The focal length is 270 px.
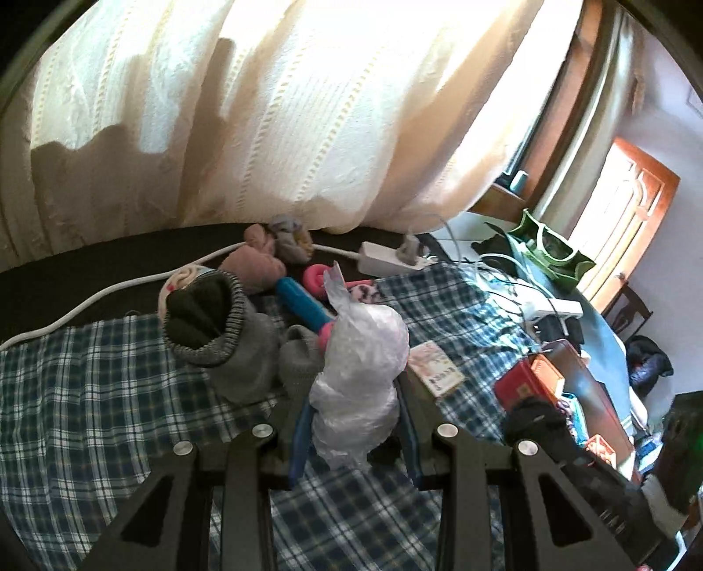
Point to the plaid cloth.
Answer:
(88,395)

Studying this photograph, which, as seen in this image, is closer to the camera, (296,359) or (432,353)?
(296,359)

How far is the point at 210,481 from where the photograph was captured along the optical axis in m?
0.06

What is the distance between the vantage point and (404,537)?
0.464ft

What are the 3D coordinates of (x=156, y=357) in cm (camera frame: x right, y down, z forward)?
(-16.8, 4.2, 18.1)

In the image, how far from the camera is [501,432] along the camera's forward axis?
239 mm

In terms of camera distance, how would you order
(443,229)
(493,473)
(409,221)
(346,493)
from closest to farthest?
(493,473), (346,493), (409,221), (443,229)

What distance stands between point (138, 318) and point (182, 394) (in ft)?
0.32

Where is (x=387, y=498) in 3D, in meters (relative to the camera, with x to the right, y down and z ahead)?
(0.024, 0.142, 0.164)

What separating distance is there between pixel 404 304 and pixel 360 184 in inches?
6.45

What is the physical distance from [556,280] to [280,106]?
81.8cm

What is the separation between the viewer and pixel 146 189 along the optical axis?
0.23 meters

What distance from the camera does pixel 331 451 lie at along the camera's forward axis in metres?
0.10

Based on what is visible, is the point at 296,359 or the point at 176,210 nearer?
the point at 296,359

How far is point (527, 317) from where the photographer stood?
47.4 centimetres

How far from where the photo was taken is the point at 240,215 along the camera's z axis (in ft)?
1.02

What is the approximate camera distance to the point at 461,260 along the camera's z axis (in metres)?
0.66

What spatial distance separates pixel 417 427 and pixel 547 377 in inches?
10.48
